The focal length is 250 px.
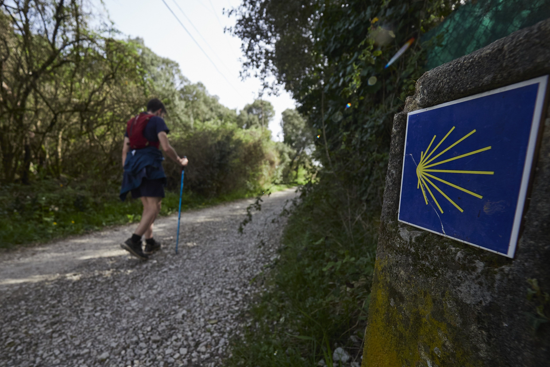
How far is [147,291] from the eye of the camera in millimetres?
2984

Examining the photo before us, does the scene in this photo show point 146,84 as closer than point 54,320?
No

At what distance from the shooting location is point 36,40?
6.15m

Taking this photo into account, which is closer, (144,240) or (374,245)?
(374,245)

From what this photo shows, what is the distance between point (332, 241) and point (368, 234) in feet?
1.71

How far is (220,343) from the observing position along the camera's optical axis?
218 centimetres

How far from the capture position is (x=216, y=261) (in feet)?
12.5

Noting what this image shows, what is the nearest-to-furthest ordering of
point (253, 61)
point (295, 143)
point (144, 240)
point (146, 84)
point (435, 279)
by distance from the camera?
point (435, 279), point (144, 240), point (295, 143), point (253, 61), point (146, 84)

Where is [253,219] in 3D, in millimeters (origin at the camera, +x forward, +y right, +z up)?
(6200, -533, -899)

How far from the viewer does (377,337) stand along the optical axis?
117cm

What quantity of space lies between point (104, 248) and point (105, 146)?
4.65 metres

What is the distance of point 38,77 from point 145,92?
240 centimetres

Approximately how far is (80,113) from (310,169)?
23.0 feet

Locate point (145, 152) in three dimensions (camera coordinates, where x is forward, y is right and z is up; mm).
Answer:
(3603, -1851, 447)

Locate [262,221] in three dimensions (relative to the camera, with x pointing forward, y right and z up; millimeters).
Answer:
(6022, -301, -916)

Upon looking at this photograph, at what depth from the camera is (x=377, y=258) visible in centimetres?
122

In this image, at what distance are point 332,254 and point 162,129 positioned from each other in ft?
9.27

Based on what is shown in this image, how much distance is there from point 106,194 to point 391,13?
7.52 m

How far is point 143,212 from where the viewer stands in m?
3.57

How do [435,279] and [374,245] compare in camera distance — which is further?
[374,245]

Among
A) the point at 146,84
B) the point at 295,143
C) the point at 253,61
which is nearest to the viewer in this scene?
the point at 295,143

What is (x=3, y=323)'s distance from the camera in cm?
243

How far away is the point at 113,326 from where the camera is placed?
94.8 inches
